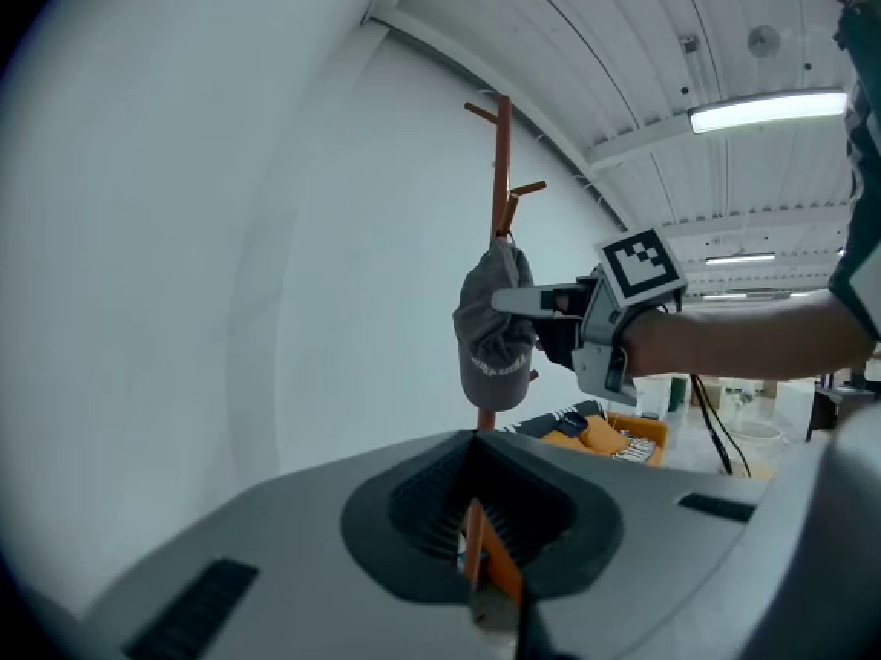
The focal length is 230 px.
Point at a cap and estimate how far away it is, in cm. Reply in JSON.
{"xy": [492, 342], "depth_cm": 30.2}
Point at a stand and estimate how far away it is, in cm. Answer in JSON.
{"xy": [503, 182], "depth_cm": 41.0}
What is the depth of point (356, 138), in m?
0.71
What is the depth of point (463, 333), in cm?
31.8
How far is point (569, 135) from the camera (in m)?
1.47
